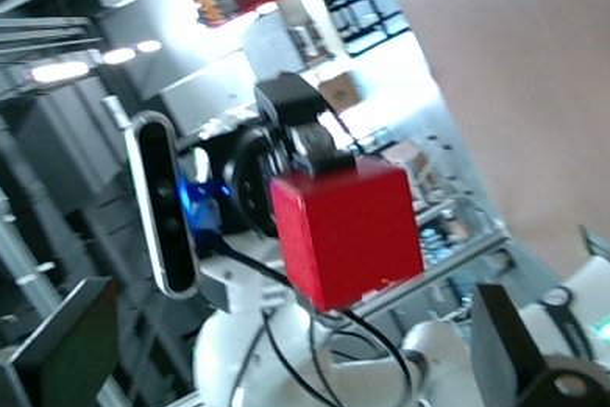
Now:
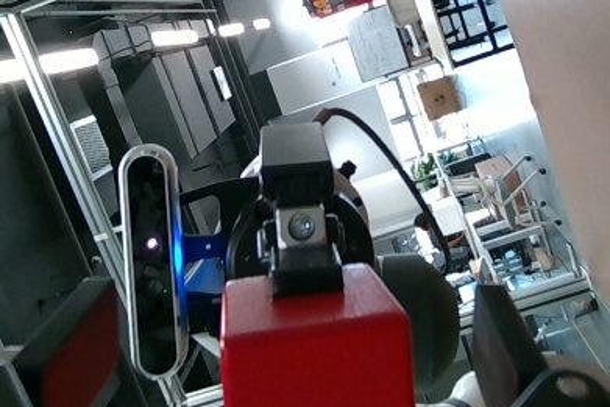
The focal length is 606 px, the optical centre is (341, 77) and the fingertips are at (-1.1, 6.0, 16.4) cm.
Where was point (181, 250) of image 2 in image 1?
[187, 194]
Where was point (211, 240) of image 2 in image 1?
[205, 186]
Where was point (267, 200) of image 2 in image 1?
[278, 126]
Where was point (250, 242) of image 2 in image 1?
[249, 173]
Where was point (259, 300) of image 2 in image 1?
[299, 182]
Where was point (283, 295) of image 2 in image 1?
[319, 173]
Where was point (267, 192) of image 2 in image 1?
[279, 119]
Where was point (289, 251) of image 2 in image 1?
[309, 152]
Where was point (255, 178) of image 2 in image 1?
[234, 130]
